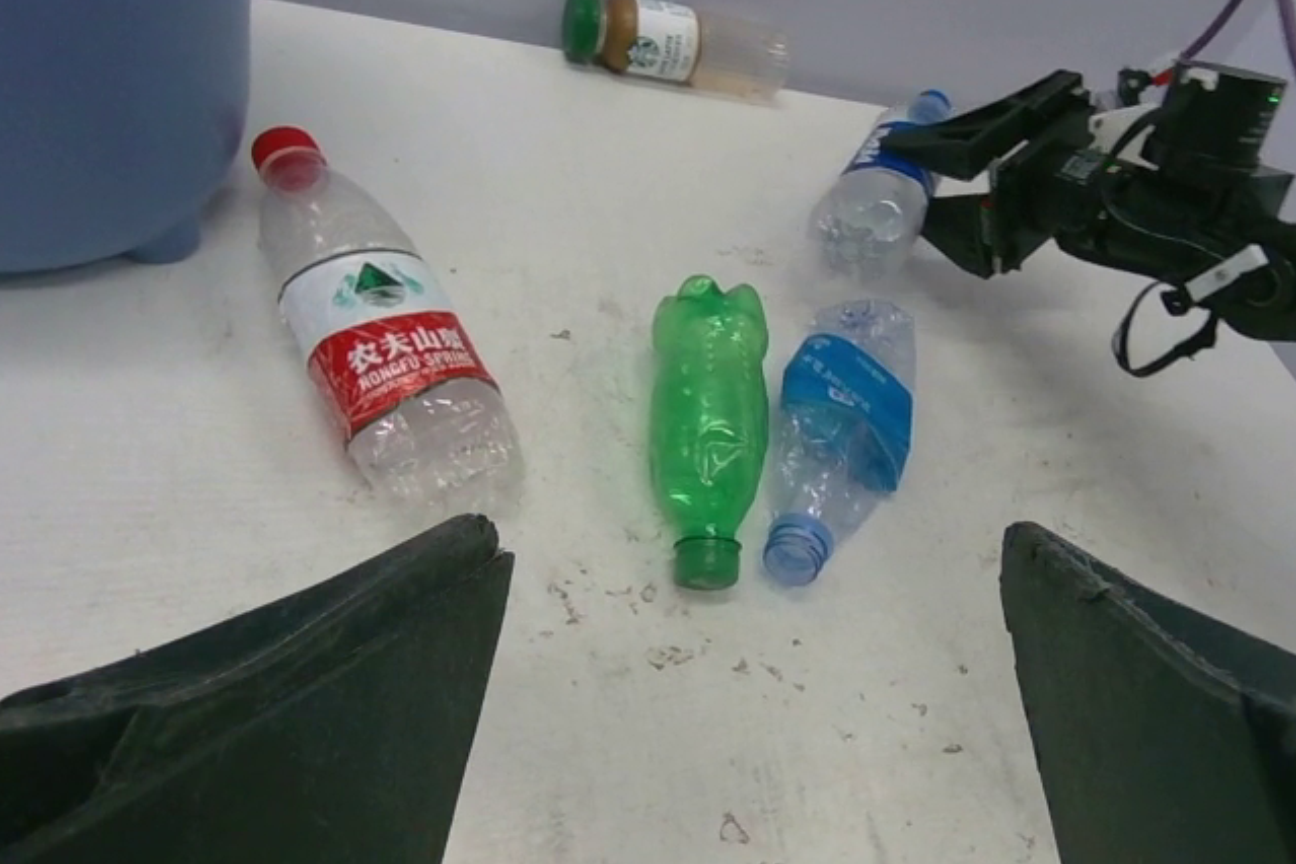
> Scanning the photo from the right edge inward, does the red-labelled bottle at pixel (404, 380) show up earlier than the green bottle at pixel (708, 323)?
No
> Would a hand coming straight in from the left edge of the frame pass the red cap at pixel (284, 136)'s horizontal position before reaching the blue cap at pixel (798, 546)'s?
Yes
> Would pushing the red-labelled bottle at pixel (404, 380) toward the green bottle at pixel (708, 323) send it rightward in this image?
Yes
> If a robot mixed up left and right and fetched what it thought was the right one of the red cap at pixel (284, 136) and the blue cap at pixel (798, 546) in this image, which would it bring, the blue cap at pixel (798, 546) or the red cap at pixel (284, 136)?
The red cap
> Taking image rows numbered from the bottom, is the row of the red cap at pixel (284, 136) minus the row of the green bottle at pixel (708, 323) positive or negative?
Positive
